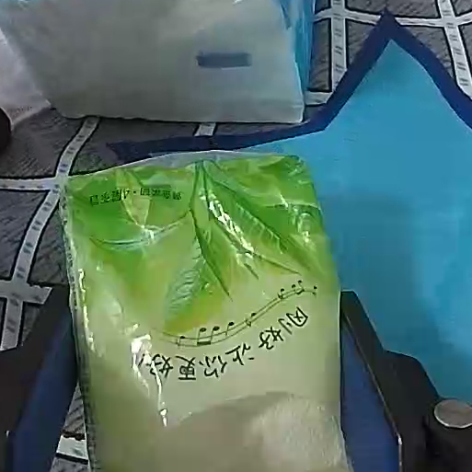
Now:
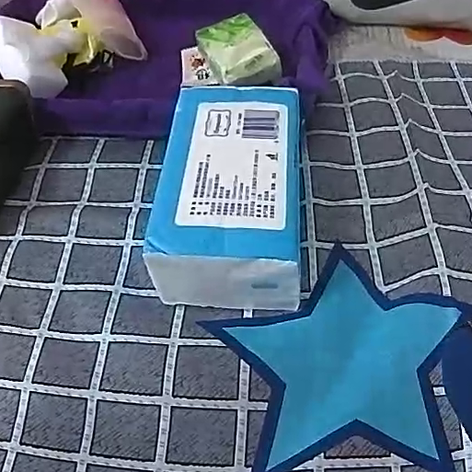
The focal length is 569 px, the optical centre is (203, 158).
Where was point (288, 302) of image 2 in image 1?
[281, 103]
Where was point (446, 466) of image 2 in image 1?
out of view
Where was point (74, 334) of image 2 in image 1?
out of view
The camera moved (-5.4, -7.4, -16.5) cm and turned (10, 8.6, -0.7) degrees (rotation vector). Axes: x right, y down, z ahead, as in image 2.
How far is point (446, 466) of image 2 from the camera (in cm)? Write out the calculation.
Same point in image 1: out of view, so can't triangulate
Depth by eye ≈ 25.1 cm
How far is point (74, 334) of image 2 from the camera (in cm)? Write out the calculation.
Same point in image 1: out of view, so can't triangulate
Depth by eye ≈ 33.8 cm
